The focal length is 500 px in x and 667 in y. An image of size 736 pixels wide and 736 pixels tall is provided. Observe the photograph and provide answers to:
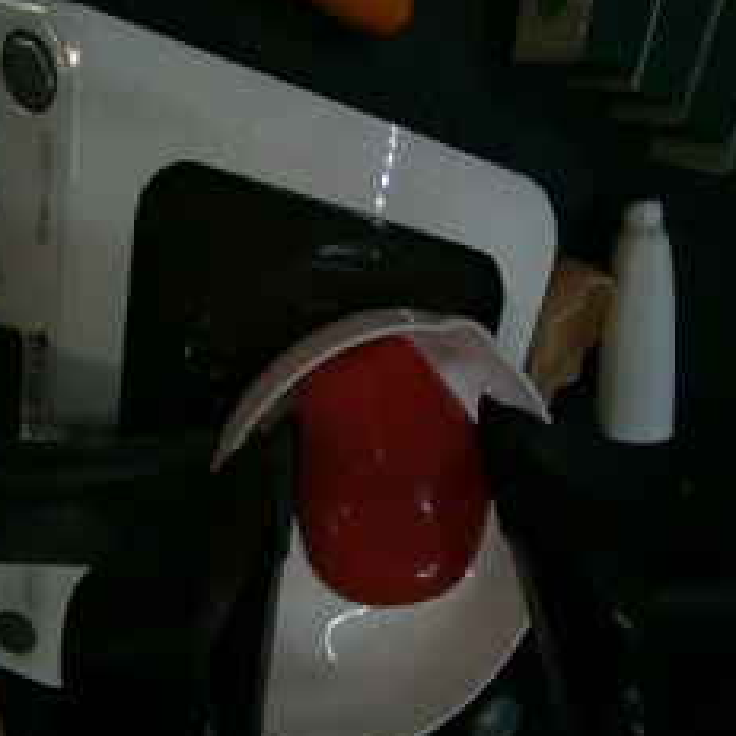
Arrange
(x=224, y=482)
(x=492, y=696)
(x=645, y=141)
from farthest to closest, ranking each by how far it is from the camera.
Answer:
(x=492, y=696) > (x=645, y=141) > (x=224, y=482)

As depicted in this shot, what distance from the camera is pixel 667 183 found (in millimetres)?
201

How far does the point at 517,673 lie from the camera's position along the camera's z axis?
9.66 inches

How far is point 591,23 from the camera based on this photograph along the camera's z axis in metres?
0.139

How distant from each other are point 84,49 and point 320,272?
74 mm

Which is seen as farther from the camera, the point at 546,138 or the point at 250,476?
the point at 546,138

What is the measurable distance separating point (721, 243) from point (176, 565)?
24.4cm

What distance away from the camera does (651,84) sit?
150mm

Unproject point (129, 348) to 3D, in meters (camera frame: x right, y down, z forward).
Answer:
(-0.070, -0.004, 0.146)

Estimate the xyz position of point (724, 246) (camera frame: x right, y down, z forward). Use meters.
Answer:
(0.159, -0.040, 0.221)

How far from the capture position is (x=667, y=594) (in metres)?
0.071

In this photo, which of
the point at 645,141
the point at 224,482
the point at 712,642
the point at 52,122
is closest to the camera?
the point at 712,642

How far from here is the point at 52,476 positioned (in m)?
0.129

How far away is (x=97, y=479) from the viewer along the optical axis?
132mm

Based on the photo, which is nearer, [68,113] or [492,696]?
[68,113]

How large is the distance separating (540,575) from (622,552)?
1.55 inches

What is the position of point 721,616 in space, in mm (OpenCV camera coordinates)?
(51, 27, 71)

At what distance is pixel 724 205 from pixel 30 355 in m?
0.264

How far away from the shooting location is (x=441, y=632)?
0.176m

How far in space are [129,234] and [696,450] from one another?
26.6 centimetres

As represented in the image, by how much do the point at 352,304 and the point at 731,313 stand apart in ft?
0.626

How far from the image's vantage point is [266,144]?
0.139 m

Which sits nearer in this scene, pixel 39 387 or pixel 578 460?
pixel 578 460
